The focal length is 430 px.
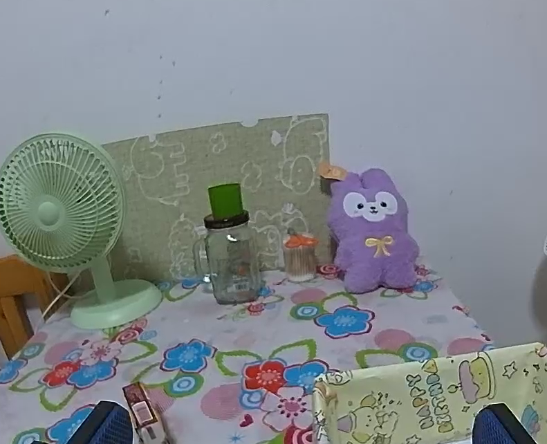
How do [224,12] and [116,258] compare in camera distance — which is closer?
[224,12]

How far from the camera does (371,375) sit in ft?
0.944

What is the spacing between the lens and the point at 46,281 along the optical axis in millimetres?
774

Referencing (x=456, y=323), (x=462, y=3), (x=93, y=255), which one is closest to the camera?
(x=456, y=323)

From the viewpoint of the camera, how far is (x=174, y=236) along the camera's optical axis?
0.794m

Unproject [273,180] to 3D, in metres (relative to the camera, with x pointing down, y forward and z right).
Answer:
(-0.075, 0.767, 0.000)

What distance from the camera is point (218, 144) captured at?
75.3cm

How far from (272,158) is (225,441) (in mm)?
509

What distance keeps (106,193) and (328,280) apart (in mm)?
388

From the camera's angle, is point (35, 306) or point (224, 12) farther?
point (35, 306)

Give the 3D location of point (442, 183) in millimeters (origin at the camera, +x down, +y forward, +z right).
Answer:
(-79, 759, 316)

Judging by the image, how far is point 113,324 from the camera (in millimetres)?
643

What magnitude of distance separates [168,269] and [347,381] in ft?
1.910

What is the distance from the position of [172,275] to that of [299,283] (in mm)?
259

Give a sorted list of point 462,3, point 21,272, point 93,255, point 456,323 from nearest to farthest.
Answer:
1. point 456,323
2. point 93,255
3. point 462,3
4. point 21,272

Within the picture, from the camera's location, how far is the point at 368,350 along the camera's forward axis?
49.0 centimetres

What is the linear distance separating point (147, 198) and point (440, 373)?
62.9cm

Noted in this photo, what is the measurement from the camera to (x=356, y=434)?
0.974 feet

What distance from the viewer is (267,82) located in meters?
0.725

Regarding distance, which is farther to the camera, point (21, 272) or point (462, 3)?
point (21, 272)

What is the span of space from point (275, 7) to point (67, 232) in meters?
0.505

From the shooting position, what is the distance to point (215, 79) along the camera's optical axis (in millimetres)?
724

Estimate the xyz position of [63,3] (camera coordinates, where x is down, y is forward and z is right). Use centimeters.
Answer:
(-44.0, 68.3, -40.9)
